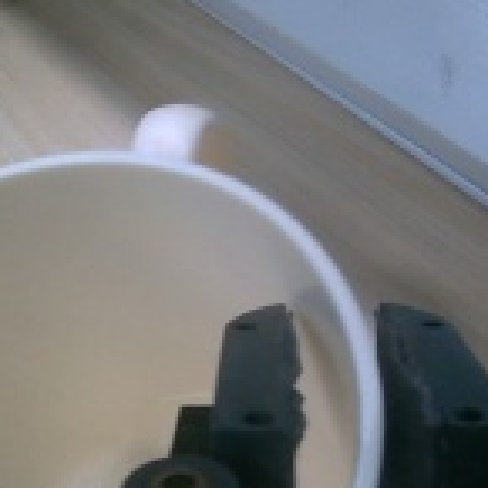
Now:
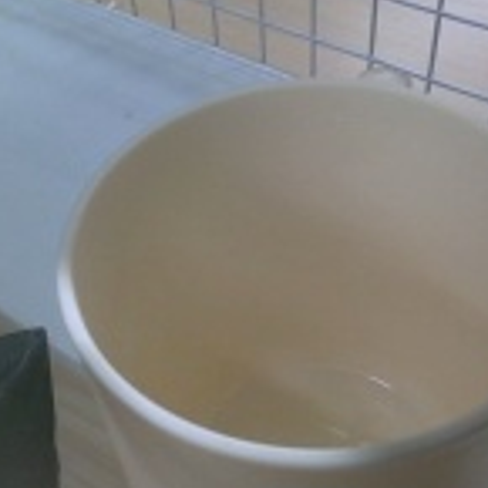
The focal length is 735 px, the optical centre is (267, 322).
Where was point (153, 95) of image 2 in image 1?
out of view
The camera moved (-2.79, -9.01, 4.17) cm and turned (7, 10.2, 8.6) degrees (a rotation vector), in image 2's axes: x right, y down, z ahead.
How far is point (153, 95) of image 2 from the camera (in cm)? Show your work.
Same point in image 1: out of view, so can't triangulate
Depth by eye ≈ 30.0 cm
